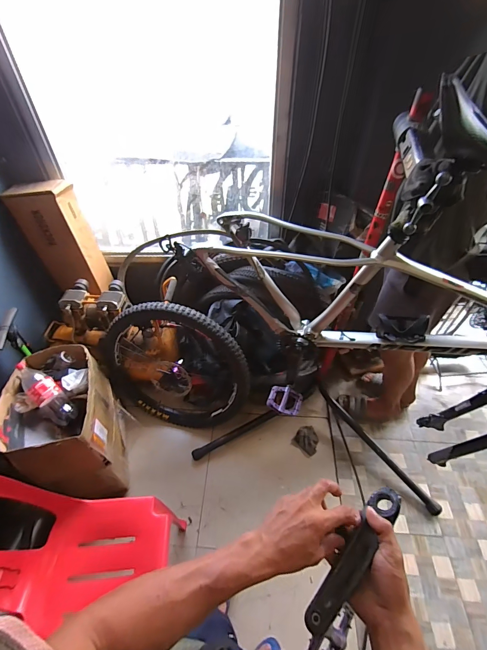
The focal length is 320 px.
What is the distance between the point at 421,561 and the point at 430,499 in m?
0.228

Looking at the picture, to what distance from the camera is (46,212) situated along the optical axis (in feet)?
4.302

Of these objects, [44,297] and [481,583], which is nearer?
[481,583]

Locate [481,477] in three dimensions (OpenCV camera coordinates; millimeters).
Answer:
(1060, 677, 1428)

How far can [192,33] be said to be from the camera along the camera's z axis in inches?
81.52

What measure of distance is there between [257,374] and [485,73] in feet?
4.037

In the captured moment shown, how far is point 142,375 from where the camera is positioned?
1543 mm

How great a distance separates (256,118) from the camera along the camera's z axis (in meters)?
2.294

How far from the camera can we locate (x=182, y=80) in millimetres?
2188

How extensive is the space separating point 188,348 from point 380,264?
42.07 inches

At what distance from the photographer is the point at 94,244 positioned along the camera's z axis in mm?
1520

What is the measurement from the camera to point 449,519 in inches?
52.16

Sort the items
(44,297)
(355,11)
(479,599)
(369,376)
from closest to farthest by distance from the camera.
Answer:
(355,11) → (479,599) → (44,297) → (369,376)

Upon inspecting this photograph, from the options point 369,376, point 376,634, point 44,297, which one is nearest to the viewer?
point 376,634

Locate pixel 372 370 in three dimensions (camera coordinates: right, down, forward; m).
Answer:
(0.702, 0.247, 1.748)

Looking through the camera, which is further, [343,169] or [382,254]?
[343,169]

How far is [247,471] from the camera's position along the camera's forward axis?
1.449 m

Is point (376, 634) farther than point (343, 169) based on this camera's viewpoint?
No

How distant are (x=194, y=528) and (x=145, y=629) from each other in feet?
3.528

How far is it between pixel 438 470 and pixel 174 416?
1258mm

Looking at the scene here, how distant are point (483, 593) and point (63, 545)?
4.721 ft

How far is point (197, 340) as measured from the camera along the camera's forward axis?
5.217 ft

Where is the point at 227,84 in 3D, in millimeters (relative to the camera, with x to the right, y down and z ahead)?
(-111, -1658, 2212)
